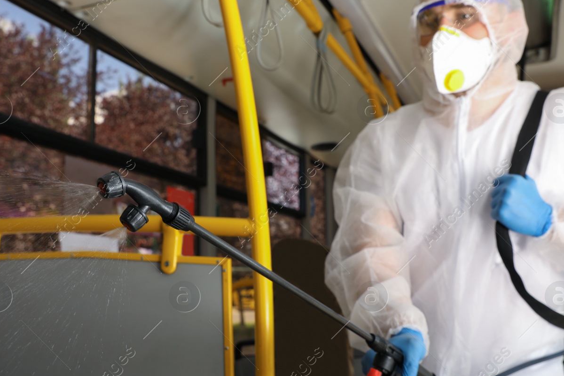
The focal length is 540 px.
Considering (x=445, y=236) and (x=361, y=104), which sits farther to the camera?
(x=361, y=104)

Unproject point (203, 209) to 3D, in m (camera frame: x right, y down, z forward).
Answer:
(-0.55, 0.15, 3.78)

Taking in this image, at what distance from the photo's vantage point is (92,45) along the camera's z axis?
277 centimetres

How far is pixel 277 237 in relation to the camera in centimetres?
491

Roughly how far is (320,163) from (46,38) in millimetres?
3703

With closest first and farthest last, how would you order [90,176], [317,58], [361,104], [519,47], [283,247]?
[519,47] < [283,247] < [90,176] < [317,58] < [361,104]

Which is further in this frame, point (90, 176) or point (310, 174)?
point (310, 174)

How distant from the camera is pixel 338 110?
4.13 metres

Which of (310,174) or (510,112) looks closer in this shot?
(510,112)

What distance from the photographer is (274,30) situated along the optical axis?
9.17 ft

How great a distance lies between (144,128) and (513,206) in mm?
2411

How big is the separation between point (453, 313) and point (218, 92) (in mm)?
2721

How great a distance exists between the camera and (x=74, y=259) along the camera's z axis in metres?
1.29

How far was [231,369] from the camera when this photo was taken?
4.29 ft

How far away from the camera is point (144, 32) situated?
2580 millimetres

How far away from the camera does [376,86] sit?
3.90 metres

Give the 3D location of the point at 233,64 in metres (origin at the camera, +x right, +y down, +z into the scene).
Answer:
(-0.13, -0.33, 1.45)

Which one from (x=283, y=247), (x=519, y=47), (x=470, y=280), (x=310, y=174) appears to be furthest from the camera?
(x=310, y=174)

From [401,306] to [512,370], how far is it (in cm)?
28

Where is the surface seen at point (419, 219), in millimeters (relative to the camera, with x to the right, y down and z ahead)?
(360, 83, 1417)

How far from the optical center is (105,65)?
2863 millimetres

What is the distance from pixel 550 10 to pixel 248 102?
2965mm

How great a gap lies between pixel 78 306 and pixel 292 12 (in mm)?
2032
